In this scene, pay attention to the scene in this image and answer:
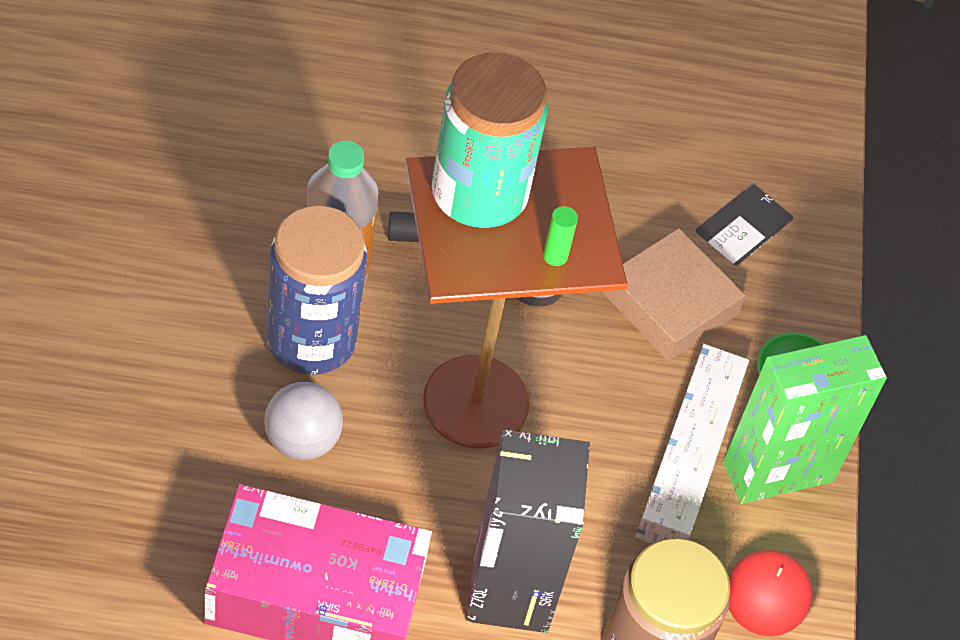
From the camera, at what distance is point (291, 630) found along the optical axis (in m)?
1.772

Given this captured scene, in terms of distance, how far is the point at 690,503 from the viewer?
73.63 inches

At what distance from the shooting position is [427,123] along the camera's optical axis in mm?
2108

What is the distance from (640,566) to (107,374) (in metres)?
0.513

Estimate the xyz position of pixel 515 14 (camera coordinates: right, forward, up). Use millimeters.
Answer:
(35, 2196, 305)

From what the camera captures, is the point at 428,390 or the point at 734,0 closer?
the point at 428,390

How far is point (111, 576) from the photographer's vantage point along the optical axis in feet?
5.945

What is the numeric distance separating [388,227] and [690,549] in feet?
1.546

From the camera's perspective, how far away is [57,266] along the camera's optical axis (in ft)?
6.469

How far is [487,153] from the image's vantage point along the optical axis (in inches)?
63.71

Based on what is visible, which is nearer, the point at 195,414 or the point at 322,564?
the point at 322,564

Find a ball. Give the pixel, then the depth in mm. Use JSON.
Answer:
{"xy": [303, 421], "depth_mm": 1841}

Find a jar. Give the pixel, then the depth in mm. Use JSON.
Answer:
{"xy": [315, 289], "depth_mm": 1826}

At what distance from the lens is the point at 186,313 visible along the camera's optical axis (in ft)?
6.431

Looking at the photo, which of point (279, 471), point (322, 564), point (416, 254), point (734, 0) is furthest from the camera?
point (734, 0)

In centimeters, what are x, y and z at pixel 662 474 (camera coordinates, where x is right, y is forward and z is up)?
(15.6, 188.3, -13.2)

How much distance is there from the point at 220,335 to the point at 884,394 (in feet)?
3.822

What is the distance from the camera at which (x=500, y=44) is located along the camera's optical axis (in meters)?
2.173

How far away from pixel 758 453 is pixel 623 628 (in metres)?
0.210
